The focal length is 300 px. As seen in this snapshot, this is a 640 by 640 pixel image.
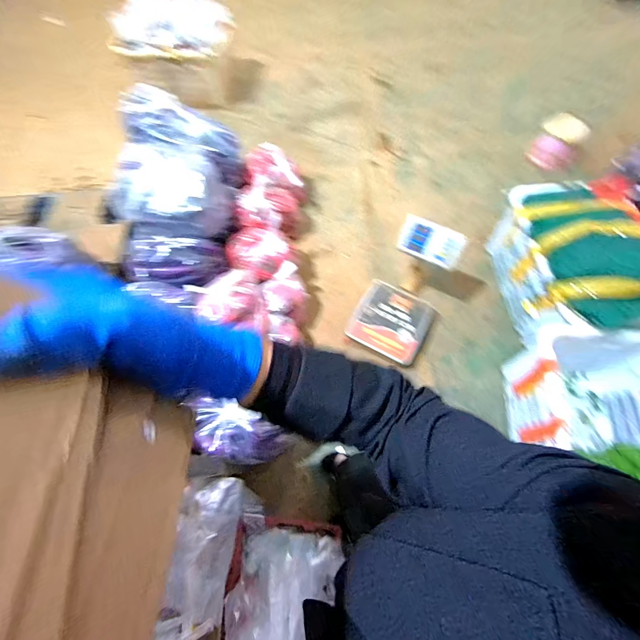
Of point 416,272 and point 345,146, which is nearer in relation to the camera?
point 416,272

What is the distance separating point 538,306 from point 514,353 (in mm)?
266

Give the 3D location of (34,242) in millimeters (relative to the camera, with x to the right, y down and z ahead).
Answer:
(-994, -270, 1061)

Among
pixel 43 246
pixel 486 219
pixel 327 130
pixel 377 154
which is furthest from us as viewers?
pixel 327 130

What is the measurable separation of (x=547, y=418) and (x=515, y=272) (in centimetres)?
62.4

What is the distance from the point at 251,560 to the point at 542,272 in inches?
55.86

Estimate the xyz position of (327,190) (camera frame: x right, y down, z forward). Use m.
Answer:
(0.042, -0.700, 1.648)

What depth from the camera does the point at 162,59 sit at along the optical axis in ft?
5.835

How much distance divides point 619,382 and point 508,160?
1338 mm

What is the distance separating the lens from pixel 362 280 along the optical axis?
1.471 meters

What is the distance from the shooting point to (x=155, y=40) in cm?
175.2

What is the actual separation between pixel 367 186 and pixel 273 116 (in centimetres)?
88.2

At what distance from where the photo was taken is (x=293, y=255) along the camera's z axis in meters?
1.367

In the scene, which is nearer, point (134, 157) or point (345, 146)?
point (134, 157)

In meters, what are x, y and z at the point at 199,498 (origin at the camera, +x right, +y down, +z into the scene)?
(-0.344, 0.509, 0.870)

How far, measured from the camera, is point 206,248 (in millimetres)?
1336

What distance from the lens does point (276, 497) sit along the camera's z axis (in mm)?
1049

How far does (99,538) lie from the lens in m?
0.151

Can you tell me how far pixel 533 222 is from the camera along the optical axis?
1.211 meters

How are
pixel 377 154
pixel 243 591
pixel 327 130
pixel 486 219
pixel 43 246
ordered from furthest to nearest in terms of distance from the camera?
pixel 327 130 > pixel 377 154 > pixel 486 219 > pixel 43 246 > pixel 243 591

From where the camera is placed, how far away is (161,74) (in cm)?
183.0

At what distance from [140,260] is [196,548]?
105.8cm

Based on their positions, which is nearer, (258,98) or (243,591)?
(243,591)
